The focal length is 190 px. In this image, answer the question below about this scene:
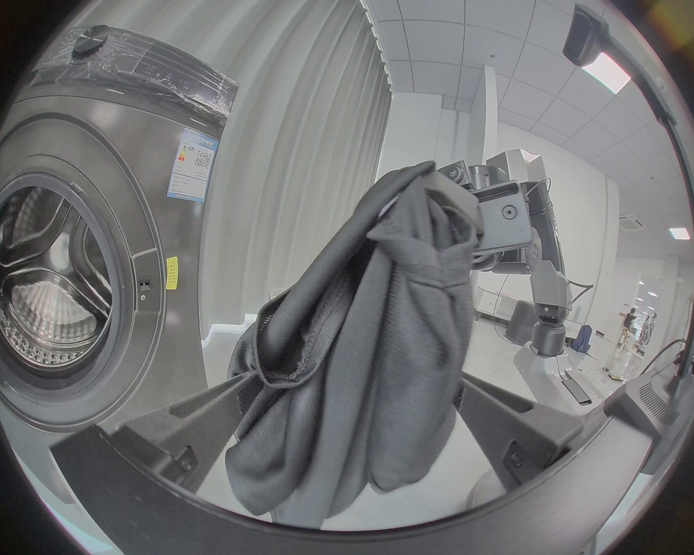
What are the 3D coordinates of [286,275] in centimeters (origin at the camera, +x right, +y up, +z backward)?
(-41.0, 1.1, -123.3)

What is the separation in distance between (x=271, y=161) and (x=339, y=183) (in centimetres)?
75.6

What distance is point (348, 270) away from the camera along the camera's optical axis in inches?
3.32

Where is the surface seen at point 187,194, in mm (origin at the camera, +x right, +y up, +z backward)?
(-254, 133, -228)

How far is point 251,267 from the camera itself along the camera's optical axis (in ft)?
3.213

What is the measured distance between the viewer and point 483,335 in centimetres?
162.7

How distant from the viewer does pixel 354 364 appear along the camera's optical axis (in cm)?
7.3

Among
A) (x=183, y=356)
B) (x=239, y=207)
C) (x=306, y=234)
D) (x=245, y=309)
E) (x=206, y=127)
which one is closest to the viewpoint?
(x=206, y=127)

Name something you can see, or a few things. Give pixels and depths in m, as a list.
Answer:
- garment (361,347): 0.073 m

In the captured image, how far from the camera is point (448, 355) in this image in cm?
6.7

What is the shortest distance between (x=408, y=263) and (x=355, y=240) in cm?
2.4

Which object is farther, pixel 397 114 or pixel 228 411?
pixel 397 114

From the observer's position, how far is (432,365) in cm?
6.8

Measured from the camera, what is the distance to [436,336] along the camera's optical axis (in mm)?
68

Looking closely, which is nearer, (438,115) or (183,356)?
(183,356)

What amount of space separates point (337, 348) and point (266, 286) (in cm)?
110.2

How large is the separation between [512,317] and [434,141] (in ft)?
8.014

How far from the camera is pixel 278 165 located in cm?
89.5
